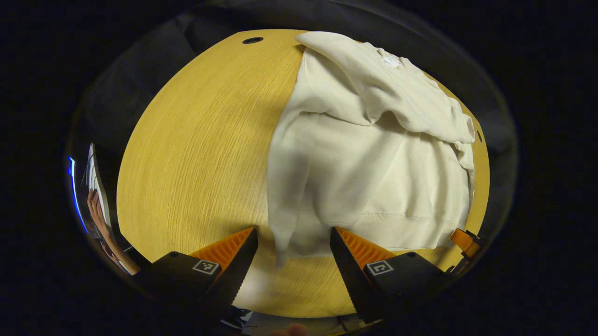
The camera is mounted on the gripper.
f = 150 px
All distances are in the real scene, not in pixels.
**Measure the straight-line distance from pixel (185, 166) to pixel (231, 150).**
approximately 0.072 metres

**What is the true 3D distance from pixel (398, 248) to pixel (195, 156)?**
approximately 0.285 metres

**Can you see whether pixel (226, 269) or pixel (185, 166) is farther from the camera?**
pixel (185, 166)

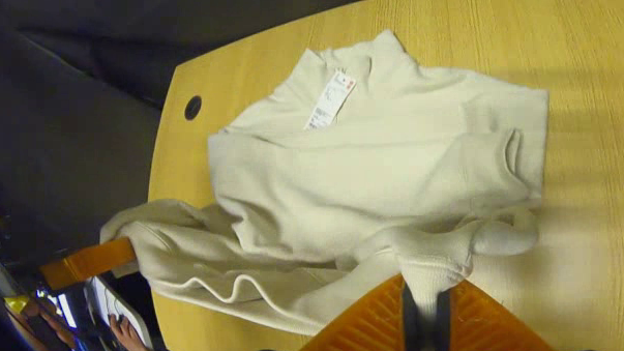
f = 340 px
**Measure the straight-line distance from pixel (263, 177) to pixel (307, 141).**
approximately 0.091 metres

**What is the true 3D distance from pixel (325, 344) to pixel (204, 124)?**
approximately 0.638 metres

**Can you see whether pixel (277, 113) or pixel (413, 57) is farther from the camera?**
pixel (277, 113)

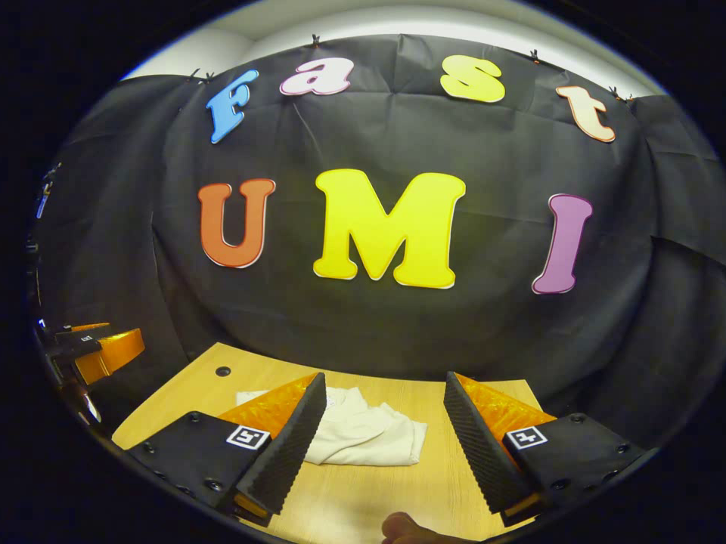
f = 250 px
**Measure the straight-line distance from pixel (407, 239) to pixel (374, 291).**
approximately 0.167 metres

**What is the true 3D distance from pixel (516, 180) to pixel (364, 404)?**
approximately 0.803 metres

